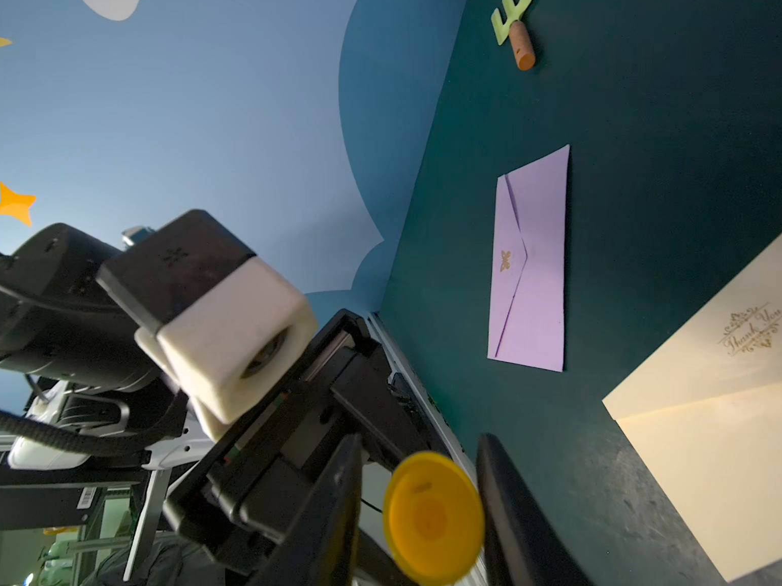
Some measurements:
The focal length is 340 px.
**Question:** In a mirrored, selfie-style preview of this shot, which way from the purple envelope at (x=527, y=332) is the cream envelope at (x=753, y=413): left or right?
(A) left
(B) right
**Answer:** (A)

**Question:** To have a horizontal scan of the image reach the yellow cap at (x=432, y=503) only after the cream envelope at (x=753, y=413), should it begin at the right or left edge?
(A) right
(B) left
**Answer:** (A)

**Question:** The purple envelope at (x=527, y=332) would vanish from the frame earliest under a pan in which direction, left or right?
(A) right
(B) left
**Answer:** (B)

